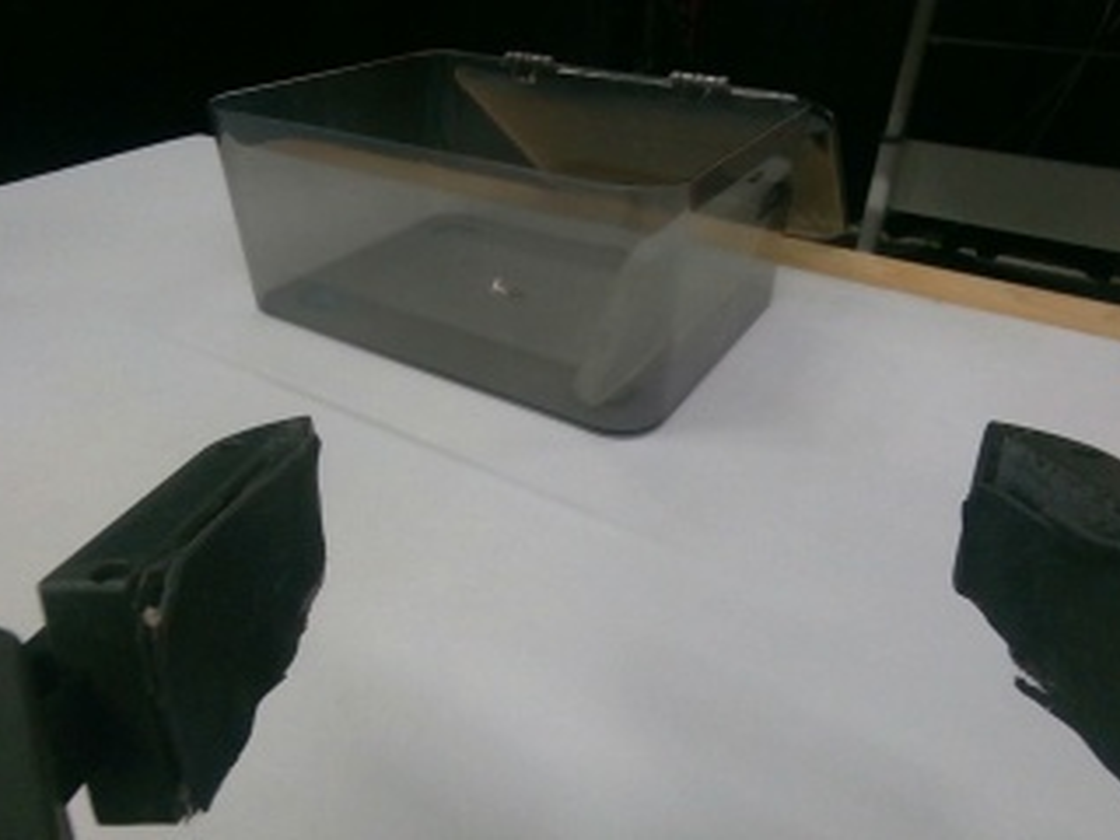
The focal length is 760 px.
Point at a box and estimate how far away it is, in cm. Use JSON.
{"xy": [509, 211], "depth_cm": 26.7}
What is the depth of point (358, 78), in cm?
40.4
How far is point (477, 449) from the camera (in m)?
0.289
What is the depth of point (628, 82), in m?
0.396
